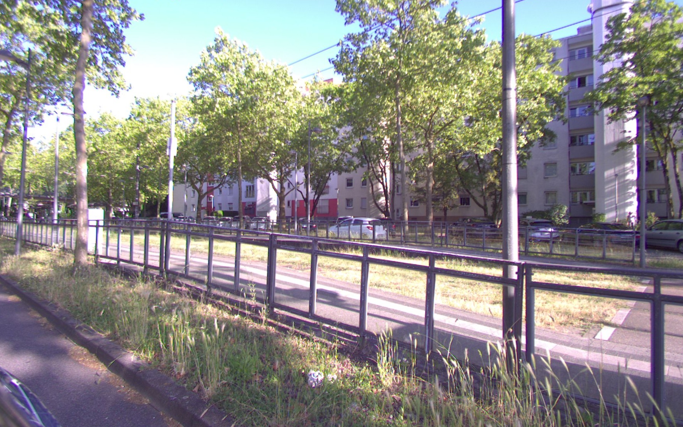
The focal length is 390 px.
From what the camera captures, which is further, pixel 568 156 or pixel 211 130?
pixel 568 156

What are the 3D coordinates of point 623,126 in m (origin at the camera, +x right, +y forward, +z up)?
(23.17, 32.29, 6.93)

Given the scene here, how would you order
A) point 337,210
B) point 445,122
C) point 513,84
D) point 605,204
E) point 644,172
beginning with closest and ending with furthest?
1. point 513,84
2. point 644,172
3. point 445,122
4. point 605,204
5. point 337,210

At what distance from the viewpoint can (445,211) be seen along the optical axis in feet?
138

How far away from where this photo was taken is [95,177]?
49.1 metres

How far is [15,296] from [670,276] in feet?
45.4

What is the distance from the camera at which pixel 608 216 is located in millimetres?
32798

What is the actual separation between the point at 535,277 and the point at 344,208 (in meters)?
44.6

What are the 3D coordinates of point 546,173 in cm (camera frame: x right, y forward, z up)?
(2060, 3933, 395)

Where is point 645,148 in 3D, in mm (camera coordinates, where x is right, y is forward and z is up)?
(8294, 10746, 1728)

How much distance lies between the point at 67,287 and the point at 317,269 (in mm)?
5558

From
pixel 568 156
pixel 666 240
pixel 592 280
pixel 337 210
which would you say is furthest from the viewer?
pixel 337 210

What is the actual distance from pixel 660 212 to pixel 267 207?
44.2 metres

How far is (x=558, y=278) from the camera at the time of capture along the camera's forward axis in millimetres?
8768

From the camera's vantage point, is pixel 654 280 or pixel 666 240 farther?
pixel 666 240

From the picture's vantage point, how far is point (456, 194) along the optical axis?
4437cm

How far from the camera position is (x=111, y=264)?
8.18 metres

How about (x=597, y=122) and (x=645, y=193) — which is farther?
(x=597, y=122)

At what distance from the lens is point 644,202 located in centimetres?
1078

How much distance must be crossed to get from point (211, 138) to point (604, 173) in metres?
32.9

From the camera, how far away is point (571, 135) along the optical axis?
38.7m

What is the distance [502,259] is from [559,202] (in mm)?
31765

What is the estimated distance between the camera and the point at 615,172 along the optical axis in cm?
3256
